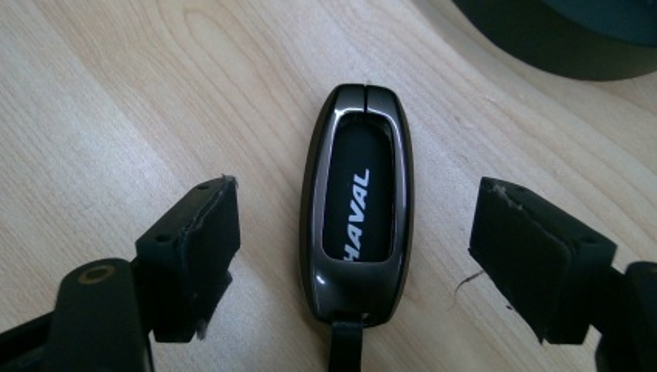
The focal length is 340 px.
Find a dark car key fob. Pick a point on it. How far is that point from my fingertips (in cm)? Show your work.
Where the fingertips would meet: at (354, 205), depth ≈ 11.2 cm
Dark car key fob: at (357, 199), depth ≈ 12.4 cm
Forward = object depth - fingertip depth = 12.4 - 11.2 = 1.2 cm
Right of the fingertips ≈ 0.2 cm
Down from the fingertips ≈ -0.2 cm
Total distance = sqrt(forward^2 + right^2 + down^2) = sqrt(1.2^2 + 0.2^2 + (-0.2)^2) = 1.2 cm
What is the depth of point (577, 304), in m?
0.07
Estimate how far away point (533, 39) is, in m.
0.13
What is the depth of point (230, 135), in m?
0.14
